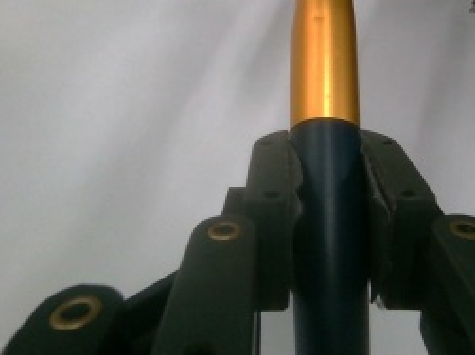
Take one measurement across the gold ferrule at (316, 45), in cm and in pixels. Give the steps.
Real size ≈ 1.4 cm
Edge pixels: (292, 46), (355, 44)
Size in pixels = √((355 - 292)² + (46 - 44)²) = 63 px
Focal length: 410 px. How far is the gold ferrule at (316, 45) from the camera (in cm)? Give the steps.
Distance from the camera = focal length · real size / size in pixels = 410 · 1.4 / 63 = 9.1 cm
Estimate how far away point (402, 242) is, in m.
0.072
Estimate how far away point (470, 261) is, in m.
0.060
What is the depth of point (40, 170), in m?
0.157
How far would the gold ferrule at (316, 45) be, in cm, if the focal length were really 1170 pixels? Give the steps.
Distance from the camera = focal length · real size / size in pixels = 1170 · 1.4 / 63 = 26.0 cm
